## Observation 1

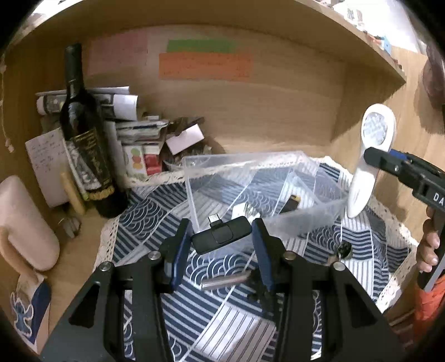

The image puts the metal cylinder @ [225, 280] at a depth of 7 in.
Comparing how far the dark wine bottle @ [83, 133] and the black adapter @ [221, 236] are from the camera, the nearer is the black adapter.
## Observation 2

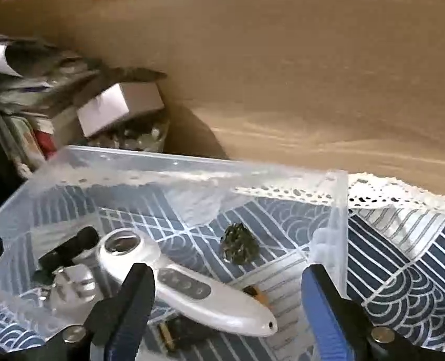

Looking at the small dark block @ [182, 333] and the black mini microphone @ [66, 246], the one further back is the black mini microphone.
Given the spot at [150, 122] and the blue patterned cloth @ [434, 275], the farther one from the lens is the spot at [150, 122].
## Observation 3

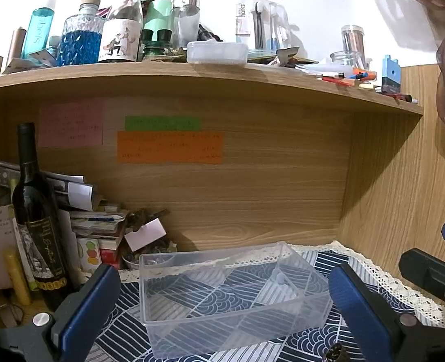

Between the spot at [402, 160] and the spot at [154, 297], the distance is 21 in.
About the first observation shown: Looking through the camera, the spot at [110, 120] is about 9 in away.
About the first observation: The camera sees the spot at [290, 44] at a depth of 12 in.
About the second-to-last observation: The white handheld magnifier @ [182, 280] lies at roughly 8 in from the camera.
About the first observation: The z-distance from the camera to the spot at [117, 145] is 10 in.
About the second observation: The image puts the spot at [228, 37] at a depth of 12 in.
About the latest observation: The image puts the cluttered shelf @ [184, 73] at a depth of 10 in.
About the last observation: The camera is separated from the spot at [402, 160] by 16 in.
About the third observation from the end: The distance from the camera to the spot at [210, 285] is 7 in.
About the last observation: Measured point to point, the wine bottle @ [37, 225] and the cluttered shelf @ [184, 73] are 11 in apart.
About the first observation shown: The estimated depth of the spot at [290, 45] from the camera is 12 in.
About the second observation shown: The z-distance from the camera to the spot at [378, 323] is 8 in.
